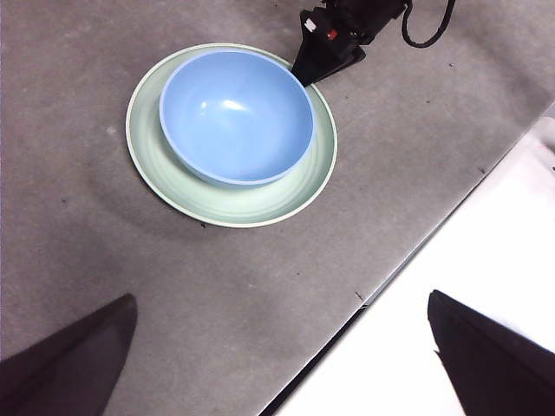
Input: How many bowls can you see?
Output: There is one bowl.
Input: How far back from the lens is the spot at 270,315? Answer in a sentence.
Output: The depth of the spot at 270,315 is 341mm.
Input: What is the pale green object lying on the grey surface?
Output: A plate
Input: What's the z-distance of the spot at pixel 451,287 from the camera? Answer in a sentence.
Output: The distance between the lens and the spot at pixel 451,287 is 383mm.
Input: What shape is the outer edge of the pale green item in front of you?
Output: Round
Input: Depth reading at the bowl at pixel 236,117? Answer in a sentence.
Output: The z-distance from the camera to the bowl at pixel 236,117 is 412mm.
